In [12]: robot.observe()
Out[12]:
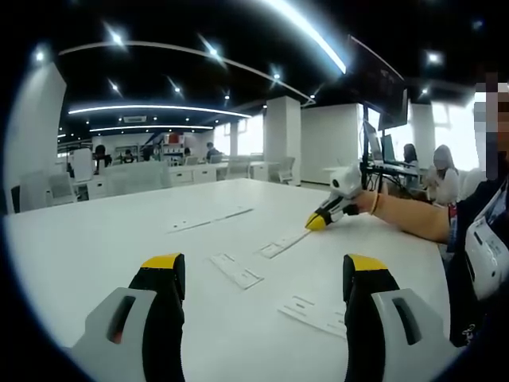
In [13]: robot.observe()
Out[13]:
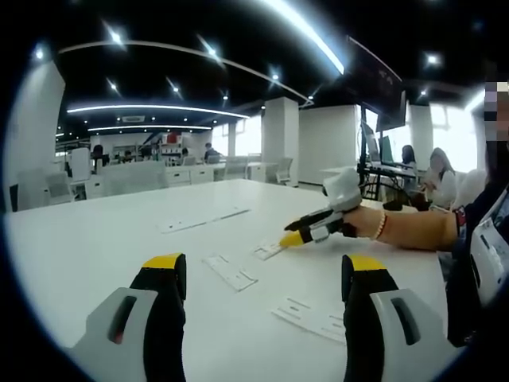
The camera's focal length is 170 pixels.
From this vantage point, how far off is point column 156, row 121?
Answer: Roughly 4.98 m
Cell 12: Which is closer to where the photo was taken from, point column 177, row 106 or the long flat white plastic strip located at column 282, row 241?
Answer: The long flat white plastic strip located at column 282, row 241
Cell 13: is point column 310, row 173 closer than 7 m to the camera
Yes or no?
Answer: Yes
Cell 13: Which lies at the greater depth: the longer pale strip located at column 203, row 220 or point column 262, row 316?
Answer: The longer pale strip located at column 203, row 220
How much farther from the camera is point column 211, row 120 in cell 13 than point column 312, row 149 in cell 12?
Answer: 0.84 m
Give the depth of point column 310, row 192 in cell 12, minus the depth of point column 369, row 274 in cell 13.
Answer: 0.84 m
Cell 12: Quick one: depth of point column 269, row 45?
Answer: Roughly 2.18 m
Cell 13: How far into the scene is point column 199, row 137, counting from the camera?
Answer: Roughly 5.74 m
